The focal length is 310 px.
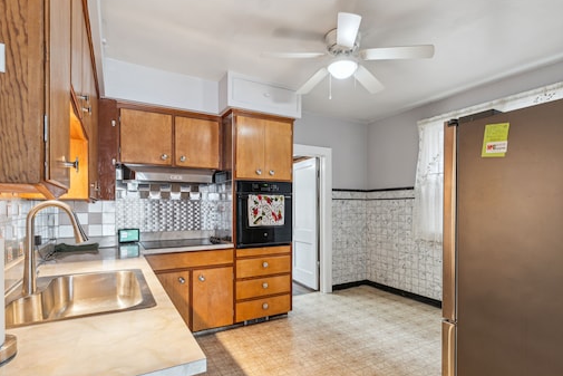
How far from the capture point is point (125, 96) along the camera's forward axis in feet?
9.27

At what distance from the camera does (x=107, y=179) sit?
272 cm

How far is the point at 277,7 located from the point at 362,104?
2.11m

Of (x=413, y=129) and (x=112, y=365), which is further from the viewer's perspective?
(x=413, y=129)

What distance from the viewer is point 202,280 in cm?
286

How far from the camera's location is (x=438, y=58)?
2.67 m

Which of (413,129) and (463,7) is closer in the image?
(463,7)

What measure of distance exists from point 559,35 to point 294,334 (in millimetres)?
3196

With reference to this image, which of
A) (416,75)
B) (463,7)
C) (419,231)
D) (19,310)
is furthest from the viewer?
(419,231)

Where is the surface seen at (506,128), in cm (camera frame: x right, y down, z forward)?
(93, -24, 127)

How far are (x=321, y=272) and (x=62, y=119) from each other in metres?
3.78

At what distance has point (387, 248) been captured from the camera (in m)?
4.16

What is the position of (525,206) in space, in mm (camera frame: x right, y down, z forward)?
(957, 75, 1199)

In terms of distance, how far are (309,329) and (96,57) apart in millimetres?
2832

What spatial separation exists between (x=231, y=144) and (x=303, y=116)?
1494 mm

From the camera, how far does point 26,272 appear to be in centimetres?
114

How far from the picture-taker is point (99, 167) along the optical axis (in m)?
2.70

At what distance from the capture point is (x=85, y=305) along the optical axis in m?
1.56

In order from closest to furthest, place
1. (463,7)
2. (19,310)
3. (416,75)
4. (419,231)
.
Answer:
(19,310) → (463,7) → (416,75) → (419,231)

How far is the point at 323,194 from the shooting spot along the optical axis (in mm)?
4207

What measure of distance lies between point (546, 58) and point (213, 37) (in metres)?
2.77

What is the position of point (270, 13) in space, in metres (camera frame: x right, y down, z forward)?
(-0.07, -1.15, 2.08)
